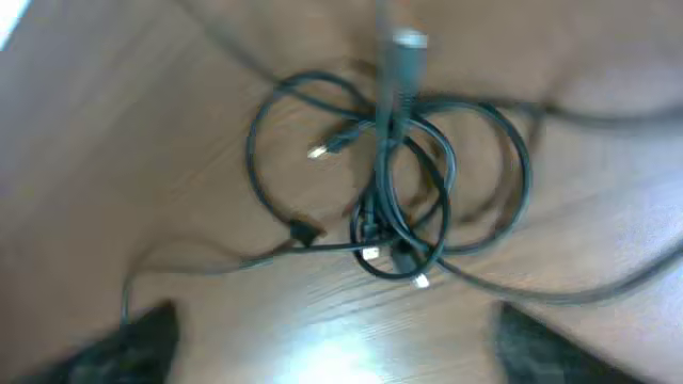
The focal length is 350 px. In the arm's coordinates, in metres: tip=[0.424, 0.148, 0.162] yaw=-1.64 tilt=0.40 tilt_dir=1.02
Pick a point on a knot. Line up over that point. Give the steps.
Knot: pixel (384, 184)
Spot straight below the gripper: (423, 184)
Error right in the image ≈ -0.025 m
Error up in the image ≈ 0.001 m
Image right, in the arm's axes = (cos(yaw), sin(yaw)) = (cos(-1.64), sin(-1.64)) = (-0.069, -0.998)
Image up, in the arm's axes = (-sin(yaw), cos(yaw)) = (0.998, -0.069)
Move = error right × image right + error up × image up = -0.025 × (-0.069, -0.998) + 0.001 × (0.998, -0.069) = (0.003, 0.025) m
New position = tip + move = (0.424, 0.148) + (0.003, 0.025) = (0.427, 0.173) m
Length of the move = √(0.003² + 0.025²) = 0.025 m
Lined up to begin with (within 0.02 m)? 0.025 ≥ 0.02, so no
